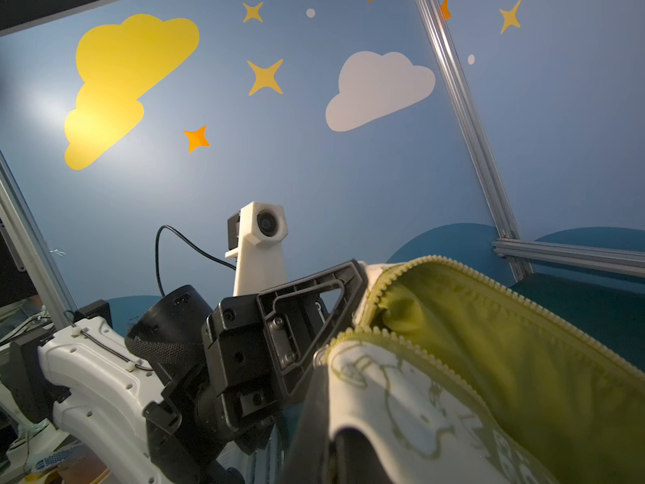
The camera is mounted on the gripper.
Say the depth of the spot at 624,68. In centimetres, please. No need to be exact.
39 cm
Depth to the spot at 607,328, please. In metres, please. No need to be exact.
0.47 m
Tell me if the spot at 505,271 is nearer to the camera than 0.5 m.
no
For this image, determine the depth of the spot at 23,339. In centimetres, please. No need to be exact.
34 cm
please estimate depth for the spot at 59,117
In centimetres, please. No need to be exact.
57 cm
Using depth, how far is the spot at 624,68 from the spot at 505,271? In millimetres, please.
492 mm
